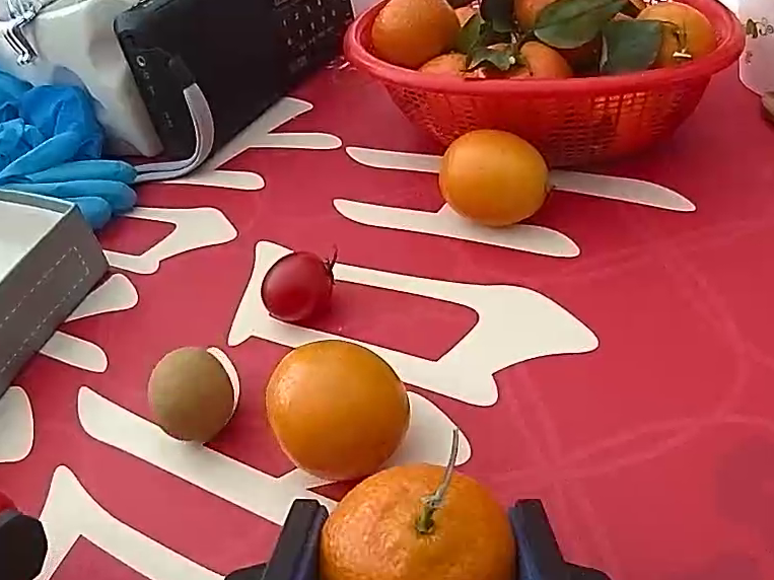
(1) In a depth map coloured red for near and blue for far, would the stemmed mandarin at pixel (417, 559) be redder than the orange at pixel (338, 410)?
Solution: yes
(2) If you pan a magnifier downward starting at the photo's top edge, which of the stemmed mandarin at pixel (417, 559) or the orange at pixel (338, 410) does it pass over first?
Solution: the orange
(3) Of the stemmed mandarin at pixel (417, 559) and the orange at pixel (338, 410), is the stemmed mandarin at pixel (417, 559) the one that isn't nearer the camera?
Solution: no
